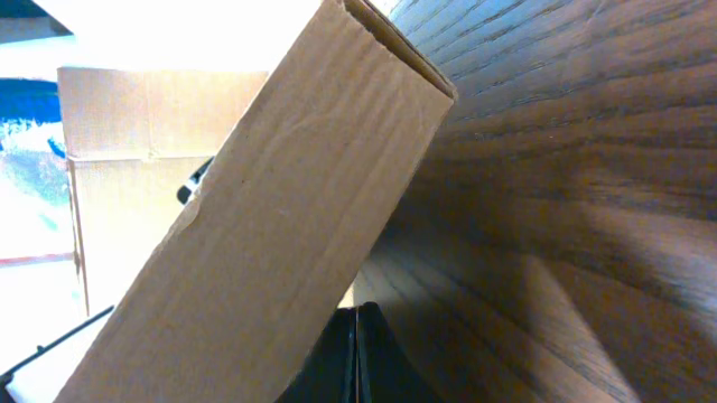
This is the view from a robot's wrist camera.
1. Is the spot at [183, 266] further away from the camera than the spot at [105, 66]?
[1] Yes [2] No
[2]
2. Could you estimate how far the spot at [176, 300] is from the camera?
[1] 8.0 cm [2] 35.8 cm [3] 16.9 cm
[1]
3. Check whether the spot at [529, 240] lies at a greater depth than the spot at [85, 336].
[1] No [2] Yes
[1]
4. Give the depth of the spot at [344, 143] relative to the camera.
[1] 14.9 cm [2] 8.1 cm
[2]
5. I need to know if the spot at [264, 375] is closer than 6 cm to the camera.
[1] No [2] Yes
[1]
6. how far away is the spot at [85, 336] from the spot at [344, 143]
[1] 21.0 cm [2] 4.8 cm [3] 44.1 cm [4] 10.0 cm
[3]
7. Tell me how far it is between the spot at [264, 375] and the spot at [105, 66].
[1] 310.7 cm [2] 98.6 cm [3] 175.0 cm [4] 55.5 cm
[2]
